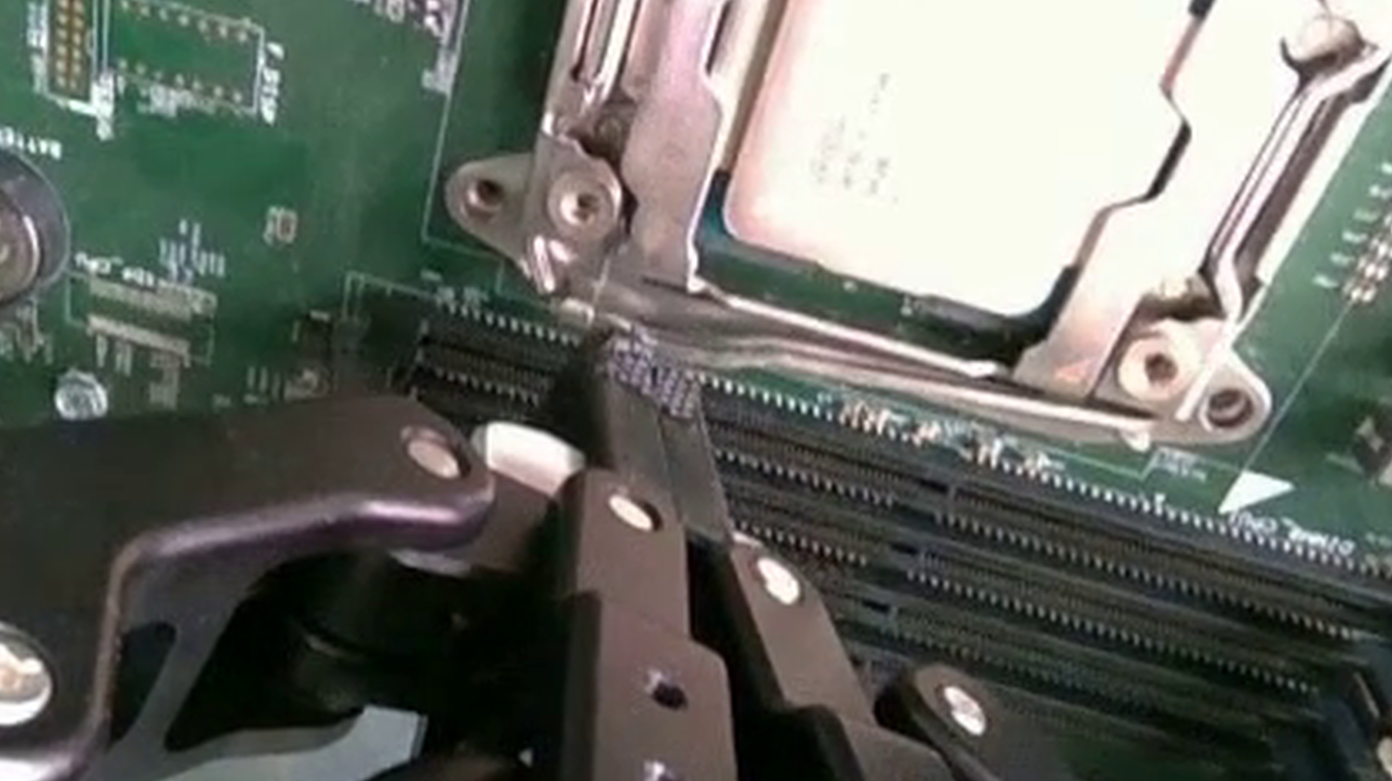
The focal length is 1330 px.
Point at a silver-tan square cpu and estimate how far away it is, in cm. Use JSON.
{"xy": [986, 75], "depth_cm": 13.8}
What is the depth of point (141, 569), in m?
0.090
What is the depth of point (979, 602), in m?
0.180
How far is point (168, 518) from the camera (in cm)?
9.4
